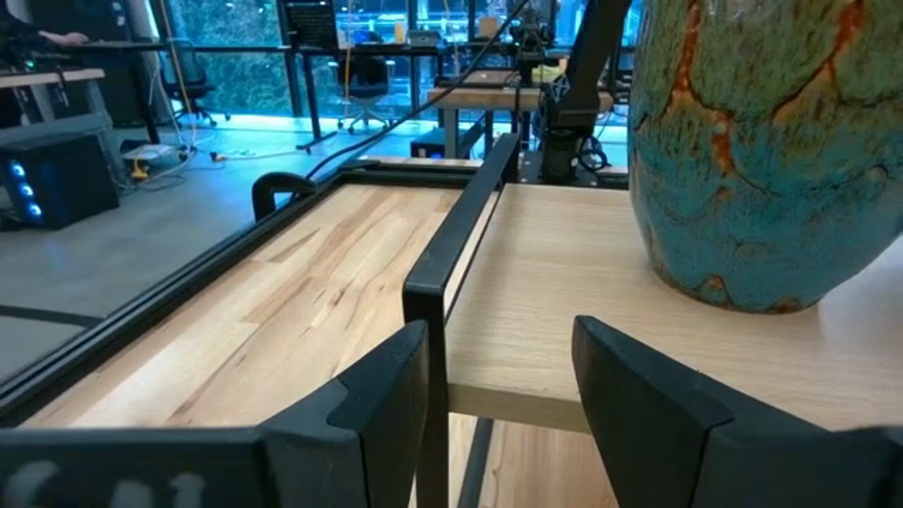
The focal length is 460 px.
Input: fingertips to the large glazed mug at 771,141, forward component along the gripper's pointing direction only?
[A] 6.2 cm
[B] 2.8 cm
Output: B
Input: How far left or right of the fingertips is the large glazed mug at 771,141?
[A] right 7.4 cm
[B] left 7.4 cm
Output: A
Input: In the wrist cam view, is the large glazed mug at 771,141 up or down from where the gripper points, and by how much?
[A] up 4.3 cm
[B] down 4.3 cm
Output: A
